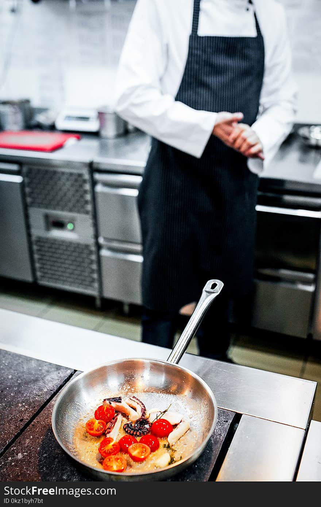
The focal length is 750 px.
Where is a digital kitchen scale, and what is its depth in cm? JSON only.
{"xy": [77, 119], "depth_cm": 353.0}
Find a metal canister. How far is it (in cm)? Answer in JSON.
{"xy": [110, 123], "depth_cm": 339.0}
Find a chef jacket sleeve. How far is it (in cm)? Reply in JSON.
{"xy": [276, 96], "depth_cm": 263.7}
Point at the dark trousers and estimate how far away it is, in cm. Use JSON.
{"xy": [205, 333], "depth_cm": 284.0}
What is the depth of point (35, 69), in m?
3.759
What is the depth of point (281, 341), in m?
3.169
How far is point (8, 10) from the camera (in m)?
3.679
